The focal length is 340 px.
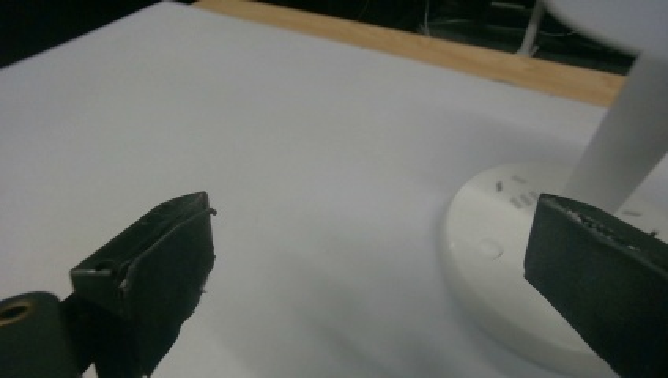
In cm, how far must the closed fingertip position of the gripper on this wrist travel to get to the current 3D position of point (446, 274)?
10.2

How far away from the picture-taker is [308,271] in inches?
8.21

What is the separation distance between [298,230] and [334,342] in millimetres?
77

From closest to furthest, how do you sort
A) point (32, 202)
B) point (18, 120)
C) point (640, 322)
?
point (640, 322)
point (32, 202)
point (18, 120)

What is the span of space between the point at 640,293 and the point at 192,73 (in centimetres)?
42.2

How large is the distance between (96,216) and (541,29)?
182.2cm

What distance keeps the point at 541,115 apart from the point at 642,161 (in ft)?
0.60

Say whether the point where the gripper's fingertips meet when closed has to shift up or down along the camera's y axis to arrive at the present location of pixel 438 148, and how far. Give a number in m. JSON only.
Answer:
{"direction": "up", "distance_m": 0.038}

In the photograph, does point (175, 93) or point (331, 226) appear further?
point (175, 93)

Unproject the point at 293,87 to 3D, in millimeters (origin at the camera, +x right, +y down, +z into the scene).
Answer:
(-41, -104, 351)

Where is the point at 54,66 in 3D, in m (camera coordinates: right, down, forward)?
(-0.359, -0.157, 0.437)

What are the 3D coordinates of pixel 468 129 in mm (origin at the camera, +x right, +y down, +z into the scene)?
(112, -49, 283)

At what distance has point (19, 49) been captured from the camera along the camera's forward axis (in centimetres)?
54.0

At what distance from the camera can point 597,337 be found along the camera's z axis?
69 millimetres

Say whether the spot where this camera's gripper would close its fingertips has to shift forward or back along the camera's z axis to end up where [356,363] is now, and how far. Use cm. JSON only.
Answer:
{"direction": "forward", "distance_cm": 5.9}

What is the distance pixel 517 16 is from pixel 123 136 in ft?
6.13

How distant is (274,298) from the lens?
0.20m

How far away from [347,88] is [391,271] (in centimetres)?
20.3

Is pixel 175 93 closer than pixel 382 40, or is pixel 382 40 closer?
pixel 175 93

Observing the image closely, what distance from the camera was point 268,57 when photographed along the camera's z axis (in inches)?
15.74

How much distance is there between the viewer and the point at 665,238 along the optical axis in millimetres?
169

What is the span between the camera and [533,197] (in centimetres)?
19.3

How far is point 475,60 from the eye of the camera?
39.1 centimetres

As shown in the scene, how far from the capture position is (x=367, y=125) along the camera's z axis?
0.30 meters

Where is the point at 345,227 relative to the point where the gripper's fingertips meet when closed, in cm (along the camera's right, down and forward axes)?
(-0.1, 1.9, 11.6)

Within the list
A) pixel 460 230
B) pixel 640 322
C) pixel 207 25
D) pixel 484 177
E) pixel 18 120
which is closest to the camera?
pixel 640 322

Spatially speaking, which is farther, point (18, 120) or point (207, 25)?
point (207, 25)
